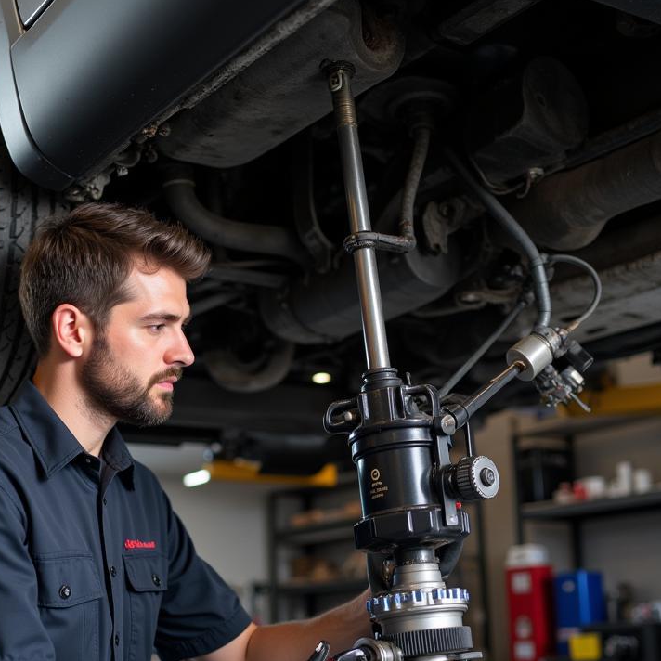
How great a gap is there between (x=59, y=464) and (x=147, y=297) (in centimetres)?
28

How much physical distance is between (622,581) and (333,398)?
223 inches

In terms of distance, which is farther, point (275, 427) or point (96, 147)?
point (275, 427)

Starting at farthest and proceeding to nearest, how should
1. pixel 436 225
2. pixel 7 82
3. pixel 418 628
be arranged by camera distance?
pixel 436 225 > pixel 7 82 > pixel 418 628

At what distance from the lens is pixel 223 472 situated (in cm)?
782

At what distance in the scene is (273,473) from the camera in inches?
119

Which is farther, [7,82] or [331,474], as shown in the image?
[331,474]

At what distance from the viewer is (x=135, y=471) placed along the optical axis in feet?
5.51

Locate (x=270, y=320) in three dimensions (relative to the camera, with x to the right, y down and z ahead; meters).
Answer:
(-0.12, -0.02, 2.07)

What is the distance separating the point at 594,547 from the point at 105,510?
23.5ft

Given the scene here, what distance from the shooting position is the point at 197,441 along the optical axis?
2.90 metres

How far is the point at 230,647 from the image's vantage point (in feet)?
5.80

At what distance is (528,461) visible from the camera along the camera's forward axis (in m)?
7.97

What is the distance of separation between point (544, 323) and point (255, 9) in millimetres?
676

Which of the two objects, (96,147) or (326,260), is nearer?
(96,147)

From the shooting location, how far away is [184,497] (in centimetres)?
1020

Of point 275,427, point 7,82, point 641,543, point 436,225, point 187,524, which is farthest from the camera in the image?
point 187,524

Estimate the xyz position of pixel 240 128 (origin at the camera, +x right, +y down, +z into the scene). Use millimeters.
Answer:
(-129, -289, 1446)

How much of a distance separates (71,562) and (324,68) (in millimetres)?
748

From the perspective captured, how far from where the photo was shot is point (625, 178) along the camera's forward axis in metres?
1.61

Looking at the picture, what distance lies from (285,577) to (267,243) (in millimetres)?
9137

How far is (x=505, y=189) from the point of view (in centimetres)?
171

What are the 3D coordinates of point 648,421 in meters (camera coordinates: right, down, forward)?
(2.45, 0.71, 7.75)
